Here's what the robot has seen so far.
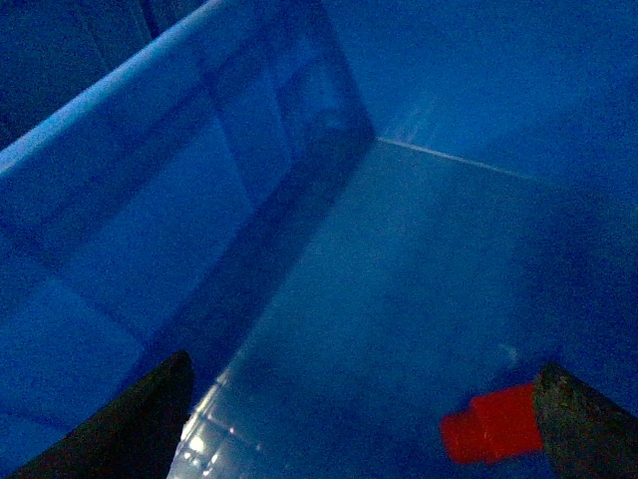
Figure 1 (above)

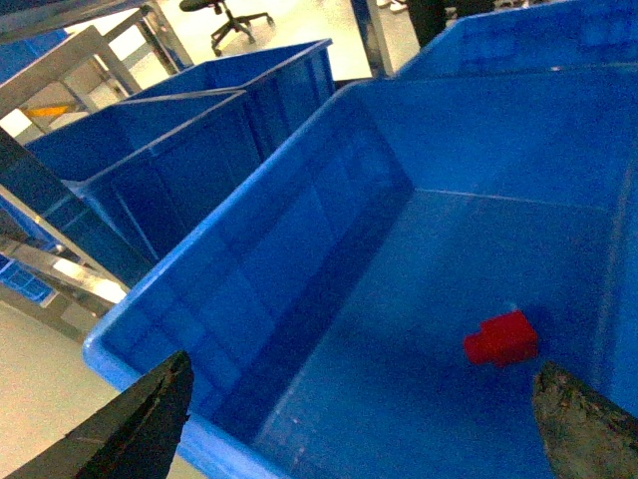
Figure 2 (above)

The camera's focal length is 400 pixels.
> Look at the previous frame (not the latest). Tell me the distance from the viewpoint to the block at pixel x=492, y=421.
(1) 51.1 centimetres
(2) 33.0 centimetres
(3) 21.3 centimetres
(3)
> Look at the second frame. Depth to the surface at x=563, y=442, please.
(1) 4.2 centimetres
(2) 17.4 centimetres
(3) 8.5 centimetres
(3)
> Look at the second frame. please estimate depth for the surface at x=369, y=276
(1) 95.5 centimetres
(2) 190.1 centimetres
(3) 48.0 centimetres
(3)
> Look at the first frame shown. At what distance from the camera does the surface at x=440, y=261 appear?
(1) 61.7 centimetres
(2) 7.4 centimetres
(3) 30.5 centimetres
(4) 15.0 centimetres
(3)
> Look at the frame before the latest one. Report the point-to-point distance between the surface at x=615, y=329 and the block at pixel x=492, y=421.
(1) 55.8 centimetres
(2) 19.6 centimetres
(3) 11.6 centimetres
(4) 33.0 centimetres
(3)
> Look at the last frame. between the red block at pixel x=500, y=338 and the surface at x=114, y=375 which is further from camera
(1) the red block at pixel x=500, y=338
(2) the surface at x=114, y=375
(1)
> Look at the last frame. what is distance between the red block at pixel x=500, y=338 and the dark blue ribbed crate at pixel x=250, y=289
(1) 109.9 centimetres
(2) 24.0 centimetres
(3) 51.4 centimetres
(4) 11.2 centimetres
(2)
